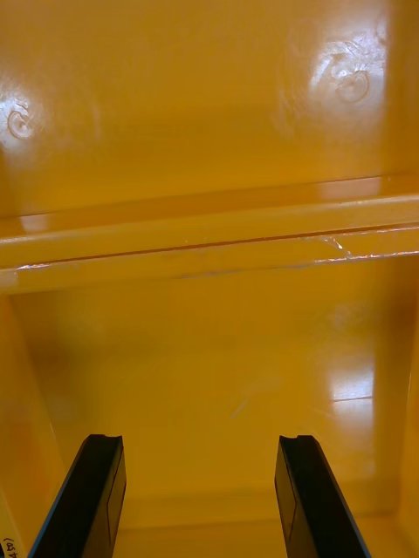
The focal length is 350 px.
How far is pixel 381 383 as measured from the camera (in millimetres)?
281

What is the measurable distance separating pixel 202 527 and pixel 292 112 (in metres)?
0.369

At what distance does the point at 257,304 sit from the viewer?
0.258 m

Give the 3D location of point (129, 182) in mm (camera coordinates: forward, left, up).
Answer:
(229, 48, 64)

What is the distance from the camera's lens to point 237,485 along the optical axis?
1.030 ft

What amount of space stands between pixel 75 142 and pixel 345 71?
17.5cm

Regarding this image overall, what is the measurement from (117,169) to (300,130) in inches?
4.78

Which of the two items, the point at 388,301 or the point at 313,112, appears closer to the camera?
the point at 313,112

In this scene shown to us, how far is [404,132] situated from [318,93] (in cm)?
6.3

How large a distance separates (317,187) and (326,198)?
3.7 centimetres

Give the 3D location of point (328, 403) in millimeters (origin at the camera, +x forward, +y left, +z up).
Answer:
(287, -106, -104)

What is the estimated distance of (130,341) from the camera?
0.267 m

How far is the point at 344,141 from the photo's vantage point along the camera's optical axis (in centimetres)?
22.3

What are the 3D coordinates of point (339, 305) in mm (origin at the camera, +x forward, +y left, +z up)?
(259, -103, -20)

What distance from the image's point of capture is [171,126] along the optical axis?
218 mm

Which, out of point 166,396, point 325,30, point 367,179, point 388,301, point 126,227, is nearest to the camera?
point 126,227

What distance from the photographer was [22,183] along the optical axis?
22.9 cm

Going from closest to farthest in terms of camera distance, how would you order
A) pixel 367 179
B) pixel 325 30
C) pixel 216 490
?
1. pixel 325 30
2. pixel 367 179
3. pixel 216 490

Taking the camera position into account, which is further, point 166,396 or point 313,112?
point 166,396

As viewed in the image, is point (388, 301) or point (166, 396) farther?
point (166, 396)

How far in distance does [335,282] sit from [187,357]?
0.126 m

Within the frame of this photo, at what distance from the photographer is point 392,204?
171mm

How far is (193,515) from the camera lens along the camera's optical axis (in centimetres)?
32.6
